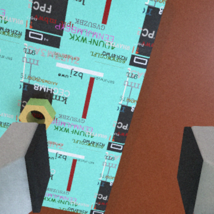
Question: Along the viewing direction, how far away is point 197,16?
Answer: Approximately 10.1 in.

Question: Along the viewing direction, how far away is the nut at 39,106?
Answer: Approximately 10.6 in.

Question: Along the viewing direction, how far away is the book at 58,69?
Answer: Approximately 10.6 in.

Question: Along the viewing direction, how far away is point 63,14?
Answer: Approximately 9.8 in.

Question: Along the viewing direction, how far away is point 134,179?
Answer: Approximately 13.1 in.

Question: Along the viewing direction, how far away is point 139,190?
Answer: Approximately 13.4 in.

